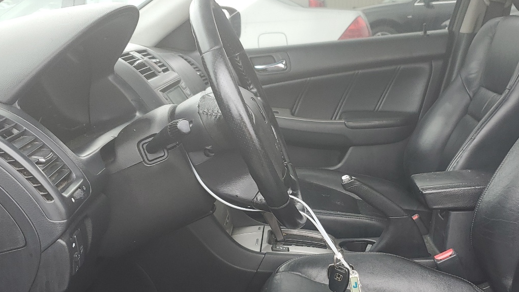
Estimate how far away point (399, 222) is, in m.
1.37
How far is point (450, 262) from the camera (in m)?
1.34
